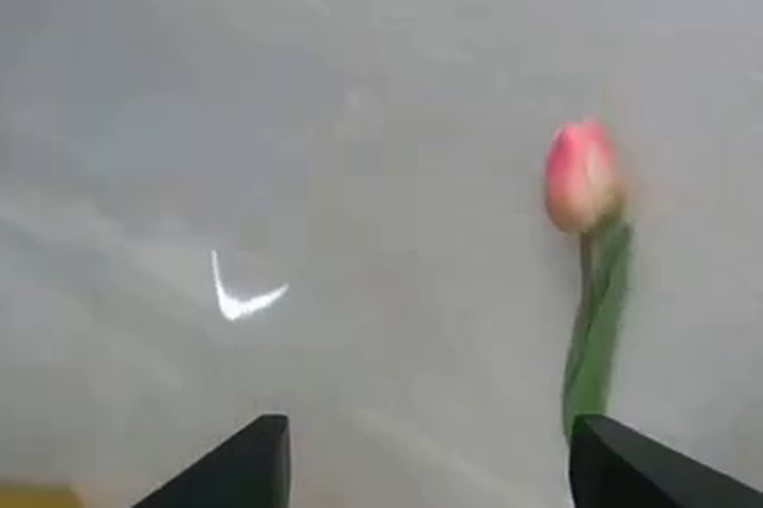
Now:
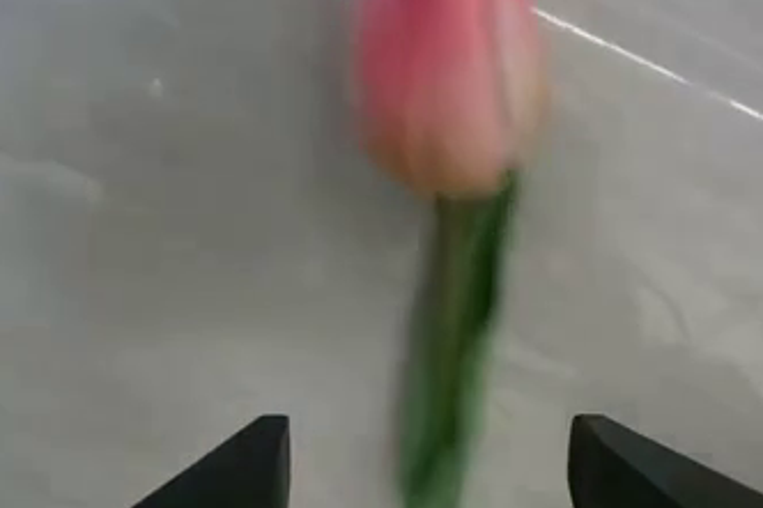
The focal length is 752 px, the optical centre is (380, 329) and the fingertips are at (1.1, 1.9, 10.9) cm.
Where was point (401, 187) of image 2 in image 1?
[565, 234]
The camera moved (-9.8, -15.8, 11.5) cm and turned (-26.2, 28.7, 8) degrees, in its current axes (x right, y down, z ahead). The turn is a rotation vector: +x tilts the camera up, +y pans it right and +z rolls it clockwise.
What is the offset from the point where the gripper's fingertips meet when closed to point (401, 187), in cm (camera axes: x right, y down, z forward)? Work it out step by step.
In image 1: (565, 234)
Lens distortion: small
With the camera's turn undone = (565, 234) rotated by (26.2, -28.7, -8) degrees = (125, -179)
Parallax in y = -179 - 187 = -366 px
Pixels from centre = -179 - 329 = -508 px
Depth = (focal length × move down - pixels from centre × move ahead) / parallax = (752 × (-15.8) - (-508) × 11.5) / (-366) = (-11881.6 - (-5842)) / (-366) = -6039.6 / (-366) = 16.5 cm
Right of the camera = (x - centre x) × depth / focal length = (401 - 380) × 16.5 / 752 = 0.5 cm
Down from the camera = (y - centre y) × depth / focal length = (187 - 329) × 16.5 / 752 = -3.1 cm
From the fingertips = (right, down, depth) - fingertips = (0.5, -3.1, 16.5) - (1.1, 1.9, 10.9) = (-0.6, -5.0, 5.6) cm
If I closed now, would that point be between the fingertips? no
